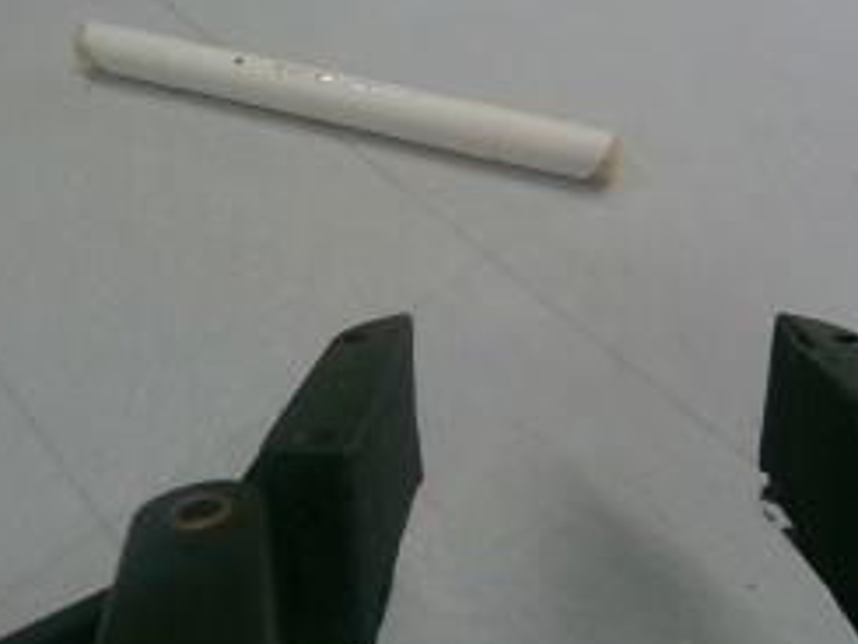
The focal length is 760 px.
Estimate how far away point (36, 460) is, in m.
0.138
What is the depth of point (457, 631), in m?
0.124
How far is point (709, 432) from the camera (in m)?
0.148
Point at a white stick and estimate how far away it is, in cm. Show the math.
Position in the image: (344, 99)
Edges: (73, 42), (614, 160)
Size in pixels = sqrt((614 - 73)**2 + (160 - 42)**2) = 554 px
True size ~ 14.5 cm
Distance from the camera = focal length * true size / size in pixels = 760 * 14.5 / 554 = 19.9 cm
